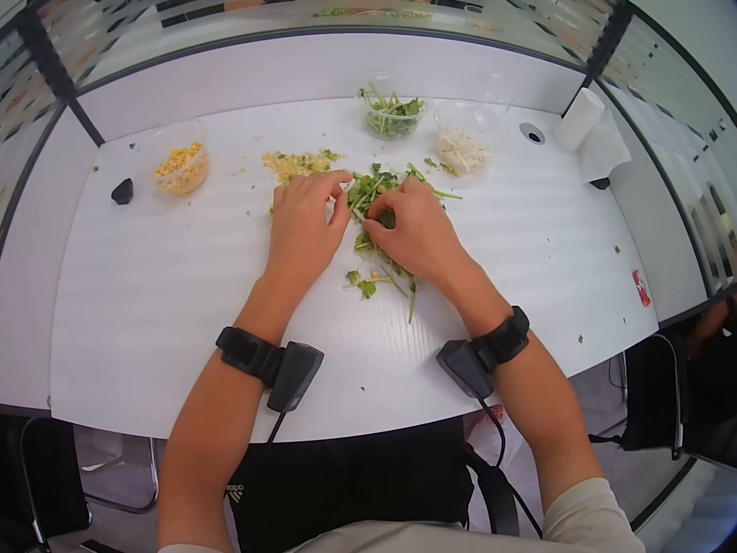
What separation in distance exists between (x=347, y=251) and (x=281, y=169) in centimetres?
15.1

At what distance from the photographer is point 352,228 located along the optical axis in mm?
376

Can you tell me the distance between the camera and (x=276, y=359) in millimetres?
277

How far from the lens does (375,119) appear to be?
426mm

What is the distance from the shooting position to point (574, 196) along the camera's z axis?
0.434 meters

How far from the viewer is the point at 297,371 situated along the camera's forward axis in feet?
0.902

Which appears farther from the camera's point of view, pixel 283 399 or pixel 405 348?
pixel 405 348

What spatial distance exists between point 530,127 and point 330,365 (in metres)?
0.559

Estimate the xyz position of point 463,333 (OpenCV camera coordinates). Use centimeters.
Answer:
(10.4, 6.2, 32.6)

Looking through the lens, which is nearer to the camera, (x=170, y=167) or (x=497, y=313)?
(x=497, y=313)

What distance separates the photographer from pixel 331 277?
35.2 centimetres

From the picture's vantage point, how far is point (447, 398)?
31.6 cm

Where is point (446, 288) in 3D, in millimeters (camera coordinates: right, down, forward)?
(76, 12, 295)

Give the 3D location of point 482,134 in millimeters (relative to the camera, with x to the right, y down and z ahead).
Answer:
(198, -235, 462)

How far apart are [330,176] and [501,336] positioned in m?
0.236

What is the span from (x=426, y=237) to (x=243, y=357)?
0.681 feet

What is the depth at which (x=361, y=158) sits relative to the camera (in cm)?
42.0

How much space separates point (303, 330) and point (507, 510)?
435mm

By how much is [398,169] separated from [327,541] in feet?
1.708

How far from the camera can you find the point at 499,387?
12.11 inches
